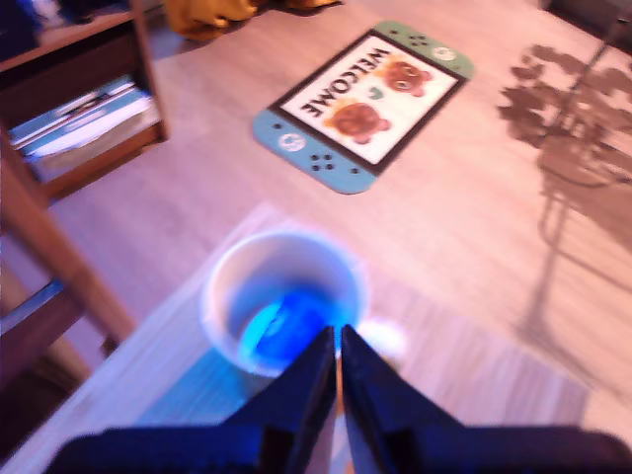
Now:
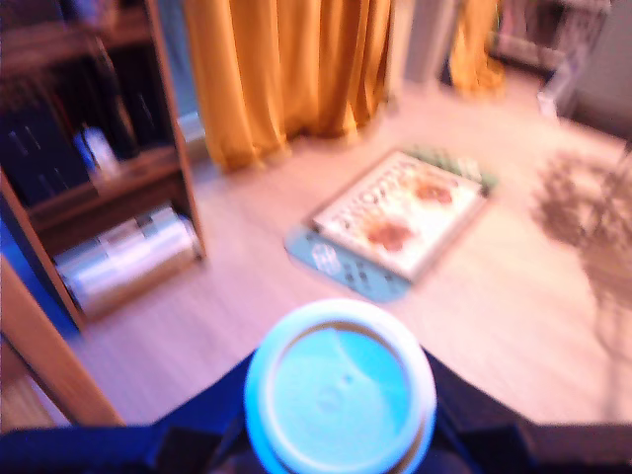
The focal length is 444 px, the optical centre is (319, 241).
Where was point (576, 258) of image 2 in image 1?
[534, 159]
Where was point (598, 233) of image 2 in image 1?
[559, 136]
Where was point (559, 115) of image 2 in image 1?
[539, 4]
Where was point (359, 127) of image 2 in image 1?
[334, 5]
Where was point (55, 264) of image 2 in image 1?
[10, 139]
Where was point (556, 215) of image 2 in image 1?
[522, 116]
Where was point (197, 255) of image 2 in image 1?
[160, 133]
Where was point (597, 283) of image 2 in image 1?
[550, 185]
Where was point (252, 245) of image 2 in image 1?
[218, 129]
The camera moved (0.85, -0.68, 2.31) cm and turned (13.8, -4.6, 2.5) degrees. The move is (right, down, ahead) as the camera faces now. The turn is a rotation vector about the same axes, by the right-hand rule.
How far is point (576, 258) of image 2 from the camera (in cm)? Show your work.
In image 1: (534, 159)
Lens distortion: small
Without the rotation = (534, 159) rotated by (-13.8, 4.6, -2.5) degrees = (574, 255)
Shift in y = 255 - 258 = -3 px, too small to triangulate
Depth by eye ≈ 147.8 cm
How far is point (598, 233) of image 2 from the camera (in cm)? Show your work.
In image 1: (559, 136)
Lens distortion: small
Without the rotation = (559, 136) rotated by (-13.8, 4.6, -2.5) degrees = (596, 231)
Shift in x = 596 - 598 = -2 px, too small to triangulate
Depth by eye ≈ 157.6 cm
